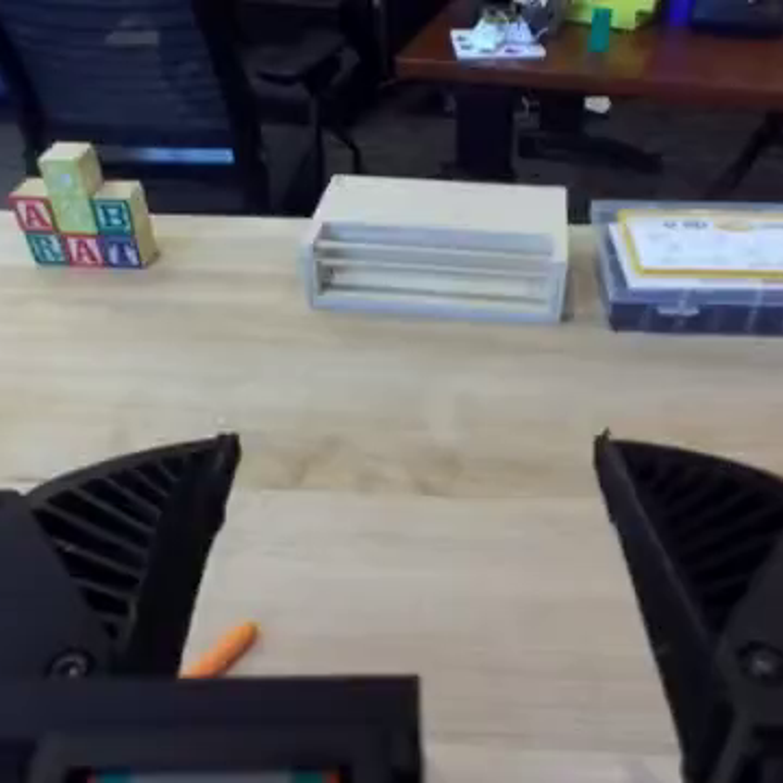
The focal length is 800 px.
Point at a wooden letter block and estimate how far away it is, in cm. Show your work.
Position in the image: (31, 203)
Opposite edges: (23, 182), (40, 232)
Size in pixels = √((40 − 23)² + (232 − 182)²) = 53 px
Real size ≈ 3.7 cm
Depth = focal length × real size / size in pixels = 800 × 3.7 / 53 = 55.8 cm
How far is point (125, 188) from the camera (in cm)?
60.2
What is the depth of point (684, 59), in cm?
138.5
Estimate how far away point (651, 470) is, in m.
0.16
